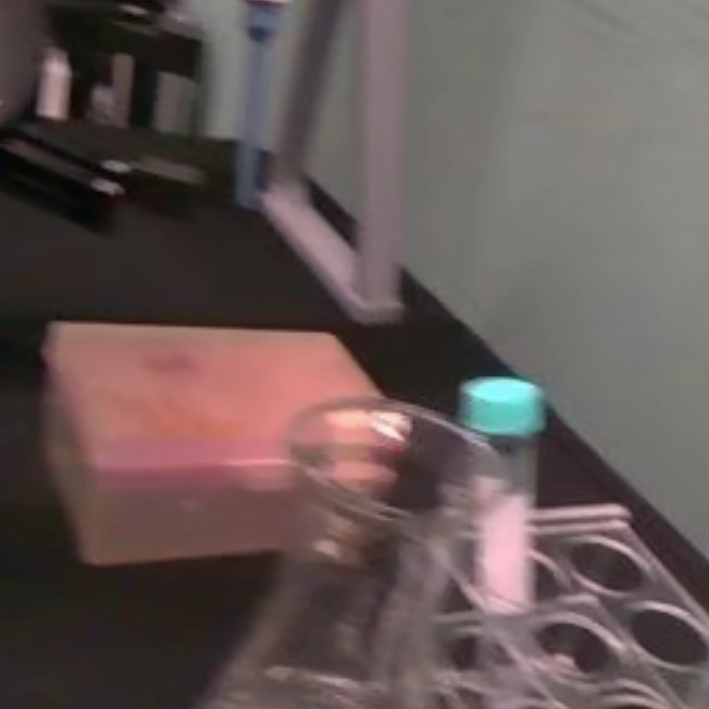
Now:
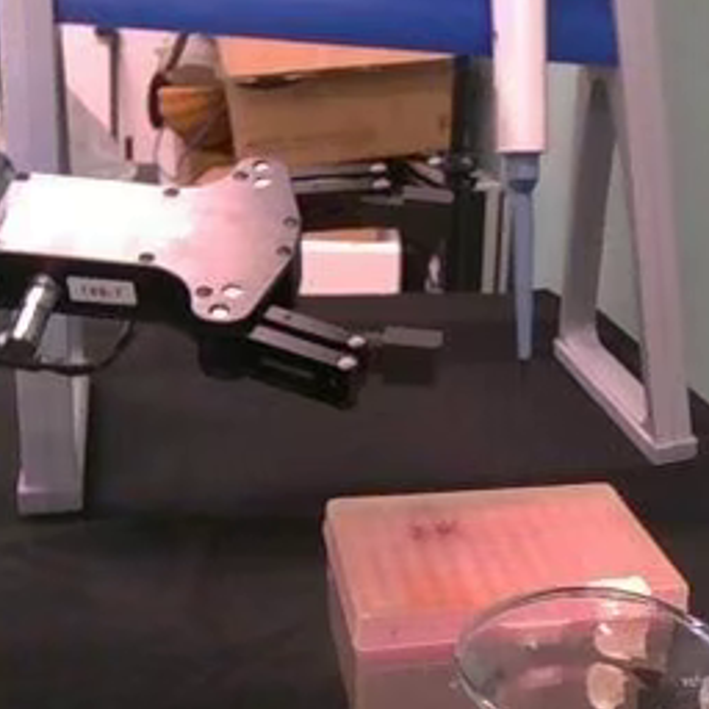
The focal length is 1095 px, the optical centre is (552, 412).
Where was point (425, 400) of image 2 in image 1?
[128, 236]
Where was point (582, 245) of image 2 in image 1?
[300, 101]
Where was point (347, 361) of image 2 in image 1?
[110, 186]
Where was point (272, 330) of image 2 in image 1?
[26, 144]
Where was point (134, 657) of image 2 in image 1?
out of view
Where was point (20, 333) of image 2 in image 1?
out of view
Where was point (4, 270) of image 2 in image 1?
out of view
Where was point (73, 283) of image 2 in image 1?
out of view
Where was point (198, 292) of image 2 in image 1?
out of view
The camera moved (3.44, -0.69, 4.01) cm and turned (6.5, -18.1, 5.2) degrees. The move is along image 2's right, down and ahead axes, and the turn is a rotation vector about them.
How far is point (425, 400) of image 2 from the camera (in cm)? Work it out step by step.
In image 1: (128, 236)
Lens distortion: small
Without the rotation = (128, 236) rotated by (-6.5, 18.1, -5.2) degrees = (488, 391)
Shift in x = 488 − 425 = 63 px
Pixels from centre = 488 − 552 = -64 px
Depth = (focal length × move right − pixels from centre × move ahead) ÷ shift = (1095 × 3.44 − (-64) × 4.01) ÷ 63 = (3766.8 − (-256.64)) ÷ 63 = 4023.44 ÷ 63 = 63.9 cm
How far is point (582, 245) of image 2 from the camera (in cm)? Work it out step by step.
In image 1: (300, 101)
Lens distortion: small
Without the rotation = (300, 101) rotated by (-6.5, 18.1, -5.2) degrees = (632, 246)
Shift in x = 632 − 582 = 50 px
Pixels from centre = 632 − 552 = 80 px
Depth = (focal length × move right − pixels from centre × move ahead) ÷ shift = (1095 × 3.44 − 80 × 4.01) ÷ 50 = (3766.8 − 320.8) ÷ 50 = 3446 ÷ 50 = 68.9 cm
